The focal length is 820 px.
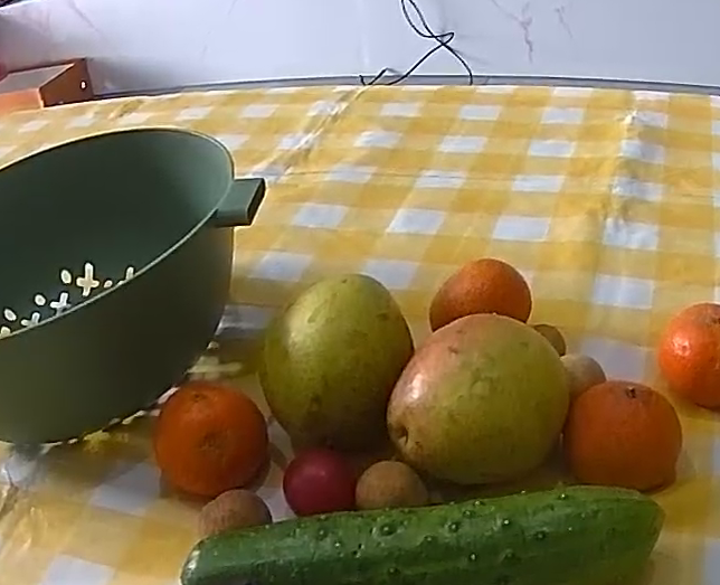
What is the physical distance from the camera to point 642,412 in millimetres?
293

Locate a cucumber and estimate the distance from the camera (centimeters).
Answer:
(427,557), 25.3 centimeters

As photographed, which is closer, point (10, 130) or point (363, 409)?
point (363, 409)

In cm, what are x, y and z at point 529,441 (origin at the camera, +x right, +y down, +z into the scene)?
(6.0, 5.3, 29.2)

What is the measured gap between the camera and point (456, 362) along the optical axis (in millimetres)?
295

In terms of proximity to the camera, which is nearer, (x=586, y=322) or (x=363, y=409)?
(x=363, y=409)

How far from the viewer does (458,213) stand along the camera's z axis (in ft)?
1.637

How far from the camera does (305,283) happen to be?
1.503ft

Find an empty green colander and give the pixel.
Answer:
[69,289]

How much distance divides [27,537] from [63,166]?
0.226 metres

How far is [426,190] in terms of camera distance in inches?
20.84

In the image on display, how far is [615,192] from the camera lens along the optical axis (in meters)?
0.494

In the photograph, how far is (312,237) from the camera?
499 millimetres

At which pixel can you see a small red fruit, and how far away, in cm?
(318,481), 30.8 cm

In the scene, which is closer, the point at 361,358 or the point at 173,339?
the point at 361,358

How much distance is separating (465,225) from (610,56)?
1.417 metres

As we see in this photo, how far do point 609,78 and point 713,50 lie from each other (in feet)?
0.784

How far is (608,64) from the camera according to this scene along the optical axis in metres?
1.746

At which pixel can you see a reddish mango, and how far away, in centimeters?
(477, 400), 28.8 centimeters

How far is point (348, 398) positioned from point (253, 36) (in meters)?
1.797

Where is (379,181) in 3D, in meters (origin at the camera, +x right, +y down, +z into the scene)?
(0.012, -0.072, 0.548)

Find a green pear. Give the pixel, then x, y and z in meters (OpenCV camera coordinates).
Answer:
[338,361], at (-0.008, 0.026, 0.315)
